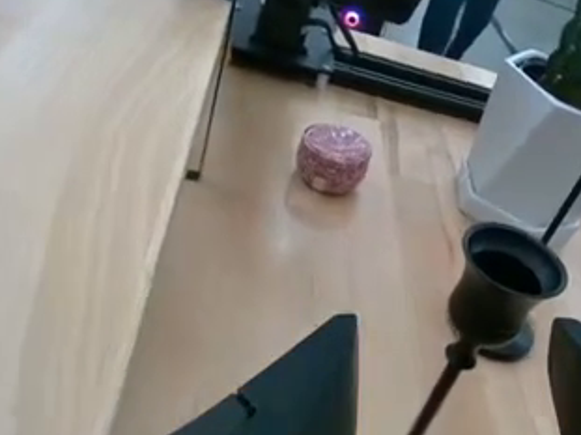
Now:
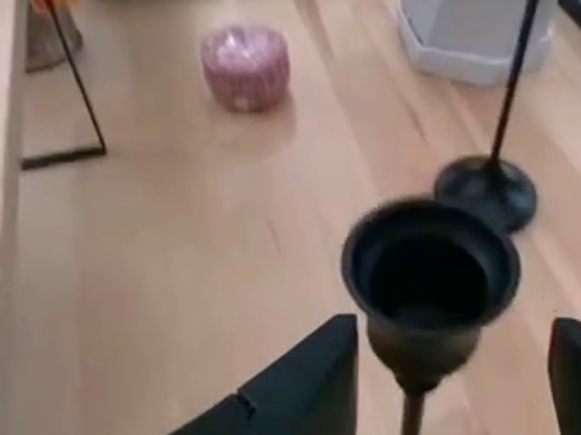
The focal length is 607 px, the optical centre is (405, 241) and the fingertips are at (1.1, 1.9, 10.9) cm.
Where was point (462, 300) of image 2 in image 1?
[524, 288]
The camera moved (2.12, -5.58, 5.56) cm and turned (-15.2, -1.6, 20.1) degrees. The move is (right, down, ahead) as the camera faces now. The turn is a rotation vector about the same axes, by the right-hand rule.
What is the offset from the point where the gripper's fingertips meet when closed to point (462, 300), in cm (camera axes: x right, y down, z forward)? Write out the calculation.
Same point in image 1: (524, 288)
Lens distortion: small
Corrected for the turn = (524, 288) rotated by (15.2, 1.6, -20.1) degrees = (525, 80)
Disparity in y = 80 − 300 = -220 px
Pixels from centre = 80 − 241 = -161 px
Depth = (focal length × move down − pixels from centre × move ahead) ÷ disparity = (607 × (-5.58) − (-161) × 5.56) ÷ (-220) = (-3387.06 − (-895.16)) ÷ (-220) = -2491.9 ÷ (-220) = 11.3 cm
Right of the camera = (x − centre x) × depth ÷ focal length = (462 − 405) × 11.3 ÷ 607 = 1.1 cm
Down from the camera = (y − centre y) × depth ÷ focal length = (300 − 241) × 11.3 ÷ 607 = 1.1 cm
Offset = (right, down, depth) − fingertips = (1.1, 1.1, 11.3) − (1.1, 1.9, 10.9) = (0.0, -0.8, 0.4) cm
Would the fingertips close on that exact spot? maybe
